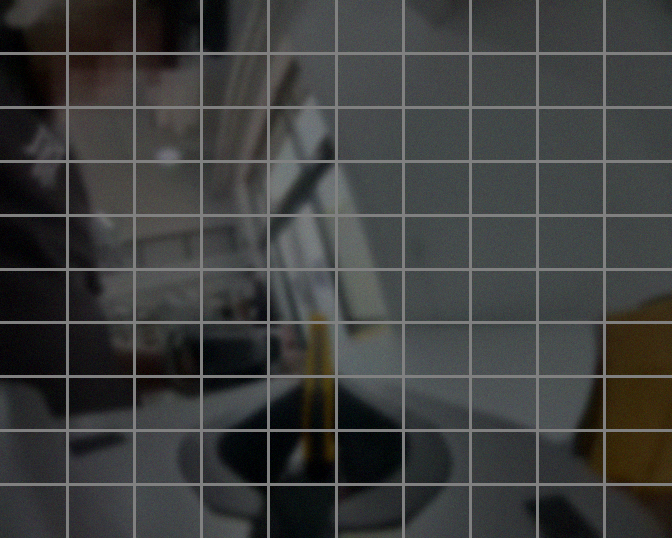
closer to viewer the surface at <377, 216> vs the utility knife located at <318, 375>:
the utility knife located at <318, 375>
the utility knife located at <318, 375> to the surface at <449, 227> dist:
124 centimeters
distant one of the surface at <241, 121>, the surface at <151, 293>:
the surface at <151, 293>
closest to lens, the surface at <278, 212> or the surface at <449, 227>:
the surface at <449, 227>
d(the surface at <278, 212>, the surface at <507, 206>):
363 centimeters
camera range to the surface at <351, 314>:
273 centimeters
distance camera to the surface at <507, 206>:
83 centimeters
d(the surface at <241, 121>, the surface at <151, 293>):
585 centimeters
